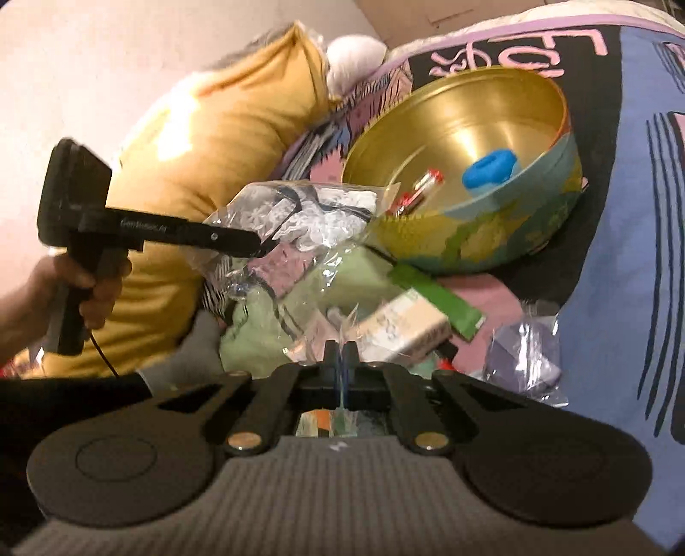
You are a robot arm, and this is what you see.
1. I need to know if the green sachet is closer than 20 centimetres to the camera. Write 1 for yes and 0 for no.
0
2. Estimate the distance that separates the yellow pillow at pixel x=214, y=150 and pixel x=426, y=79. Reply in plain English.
Straight-line distance, the yellow pillow at pixel x=214, y=150 to pixel x=426, y=79: 46.5 centimetres.
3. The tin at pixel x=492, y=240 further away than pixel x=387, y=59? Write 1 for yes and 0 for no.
0
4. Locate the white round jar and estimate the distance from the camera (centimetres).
I can't spot any white round jar.
